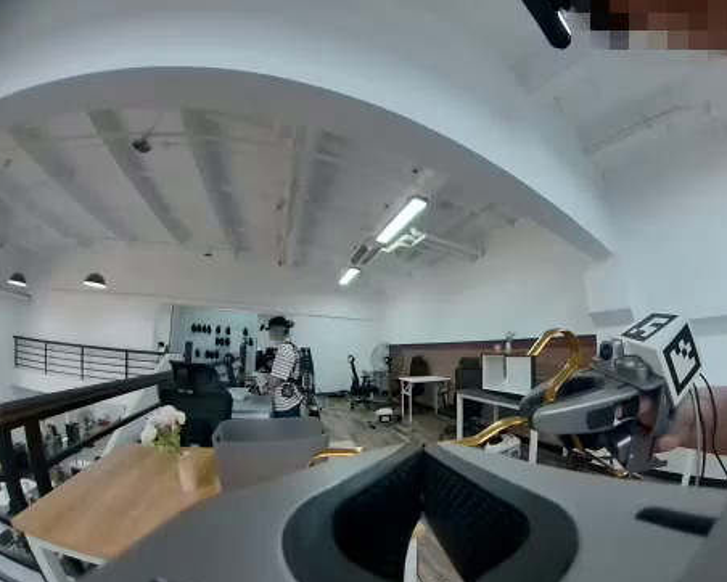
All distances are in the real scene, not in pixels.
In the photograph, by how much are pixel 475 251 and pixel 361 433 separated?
3.411 meters

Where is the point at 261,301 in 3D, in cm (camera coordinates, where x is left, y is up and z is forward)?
(249.2, -21.5, 591.0)

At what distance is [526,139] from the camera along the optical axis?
1253 millimetres

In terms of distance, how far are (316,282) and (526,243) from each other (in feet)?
15.788

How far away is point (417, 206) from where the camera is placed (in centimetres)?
273.6

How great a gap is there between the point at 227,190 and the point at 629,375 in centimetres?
469.4

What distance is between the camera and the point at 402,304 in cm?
592.0

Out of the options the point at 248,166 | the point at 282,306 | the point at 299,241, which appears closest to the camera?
the point at 248,166

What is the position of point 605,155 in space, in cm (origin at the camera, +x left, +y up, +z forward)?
(-234.8, 154.2, 161.7)

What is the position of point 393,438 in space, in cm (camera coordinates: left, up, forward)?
(-37.4, -215.6, 314.4)

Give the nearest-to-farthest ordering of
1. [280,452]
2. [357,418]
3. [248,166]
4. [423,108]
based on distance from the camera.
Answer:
[280,452] < [423,108] < [248,166] < [357,418]

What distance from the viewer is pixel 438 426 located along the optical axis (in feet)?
11.263

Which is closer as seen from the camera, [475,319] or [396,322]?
[475,319]

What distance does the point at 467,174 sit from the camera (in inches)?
45.44

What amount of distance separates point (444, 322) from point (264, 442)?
411.0cm

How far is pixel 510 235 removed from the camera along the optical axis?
314.1 centimetres

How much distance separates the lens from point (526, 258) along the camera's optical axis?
9.304 ft

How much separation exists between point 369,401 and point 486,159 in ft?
17.740

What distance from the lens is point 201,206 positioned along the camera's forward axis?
4.176m

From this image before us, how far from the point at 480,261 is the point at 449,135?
10.286 feet

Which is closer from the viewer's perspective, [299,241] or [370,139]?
[370,139]

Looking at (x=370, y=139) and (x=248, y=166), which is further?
(x=248, y=166)

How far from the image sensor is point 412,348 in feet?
17.822
